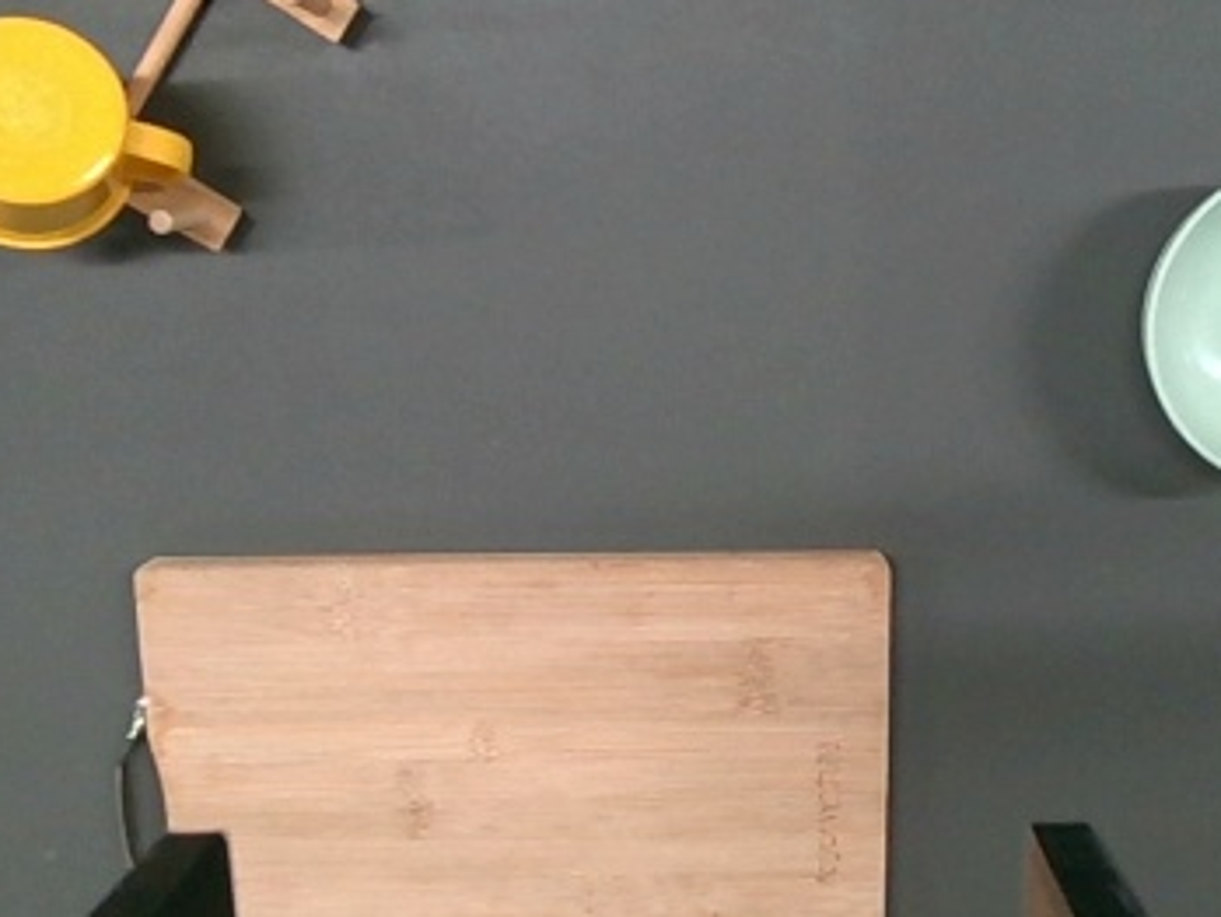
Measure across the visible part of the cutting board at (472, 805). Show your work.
Physical size ≈ 32.2 cm
Edge pixels: (168, 808), (881, 801)
Size in the image = √((881 − 168)² + (808 − 801)²) = 713 px
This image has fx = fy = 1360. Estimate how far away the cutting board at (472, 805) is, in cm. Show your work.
Depth = focal length × physical size ÷ size in the image = 1360 × 32.2 ÷ 713 = 61.4 cm
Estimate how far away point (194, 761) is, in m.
0.604
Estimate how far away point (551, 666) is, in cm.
59.8
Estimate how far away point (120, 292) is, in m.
0.580
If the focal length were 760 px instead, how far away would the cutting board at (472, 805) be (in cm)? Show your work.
Depth = focal length × physical size ÷ size in the image = 760 × 32.2 ÷ 713 = 34.3 cm
